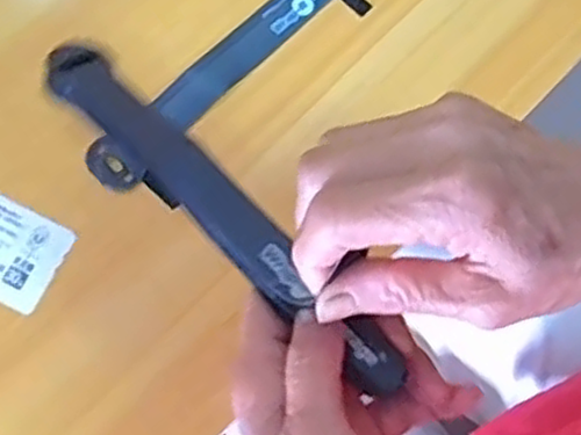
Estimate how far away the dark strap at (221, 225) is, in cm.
31.5
